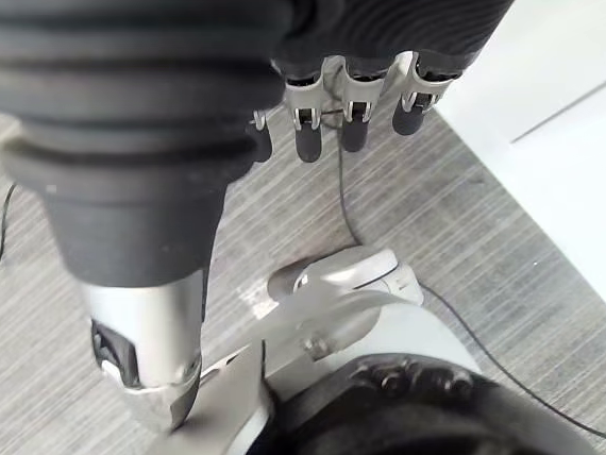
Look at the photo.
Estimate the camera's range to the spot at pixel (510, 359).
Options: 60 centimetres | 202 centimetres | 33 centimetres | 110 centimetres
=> 60 centimetres
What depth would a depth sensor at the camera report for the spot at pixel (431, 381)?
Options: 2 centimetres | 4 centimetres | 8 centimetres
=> 8 centimetres
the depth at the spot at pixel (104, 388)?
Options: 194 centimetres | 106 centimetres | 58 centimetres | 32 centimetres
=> 58 centimetres
